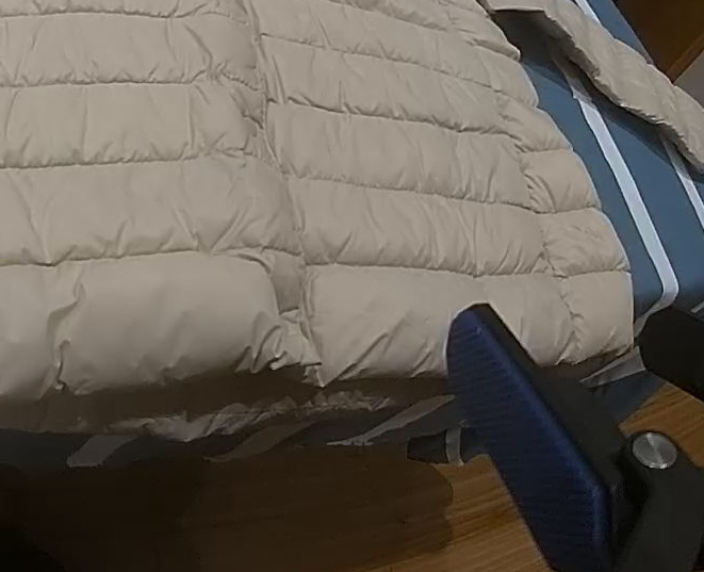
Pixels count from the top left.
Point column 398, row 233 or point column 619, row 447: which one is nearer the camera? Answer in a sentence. Between point column 398, row 233 and point column 619, row 447, the one closer to the camera is point column 619, row 447.
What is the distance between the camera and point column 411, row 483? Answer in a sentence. From the viewpoint of this photo, point column 411, row 483 is 1.198 metres away.
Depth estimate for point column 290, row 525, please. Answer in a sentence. The distance between the lens and point column 290, row 525 is 1.047 metres.
